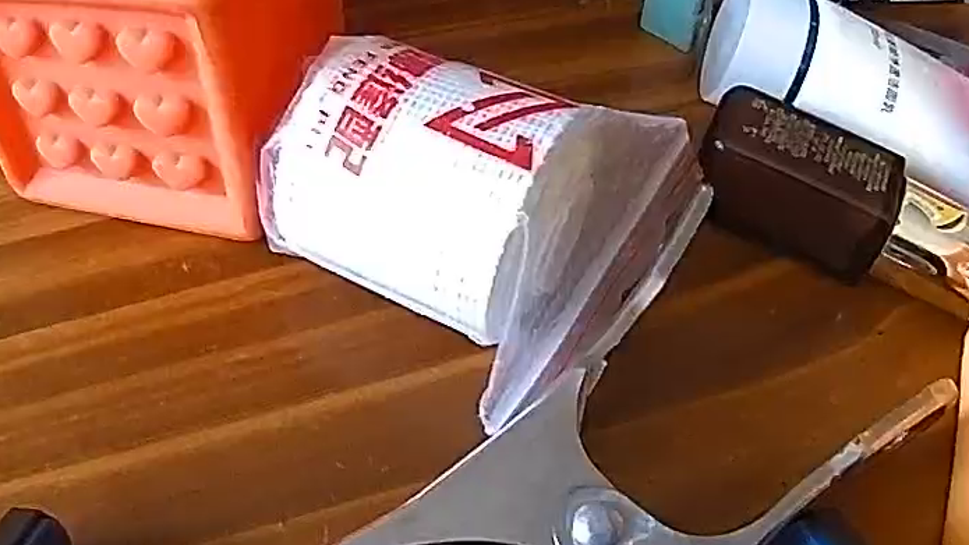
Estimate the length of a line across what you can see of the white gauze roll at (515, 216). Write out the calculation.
Actual size ≈ 6.2 cm
Edges: (322, 52), (634, 318)
Apparent size = √((634 − 322)² + (318 − 52)²) = 410 px
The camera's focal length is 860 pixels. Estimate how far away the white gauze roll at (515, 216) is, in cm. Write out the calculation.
Depth = focal length × actual size ÷ apparent size = 860 × 6.2 ÷ 410 = 13.0 cm
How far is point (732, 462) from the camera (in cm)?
12.8
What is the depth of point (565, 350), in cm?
11.8
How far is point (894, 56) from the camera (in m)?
0.150
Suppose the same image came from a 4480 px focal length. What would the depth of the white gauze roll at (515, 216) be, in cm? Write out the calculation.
Depth = focal length × actual size ÷ apparent size = 4480 × 6.2 ÷ 410 = 67.7 cm
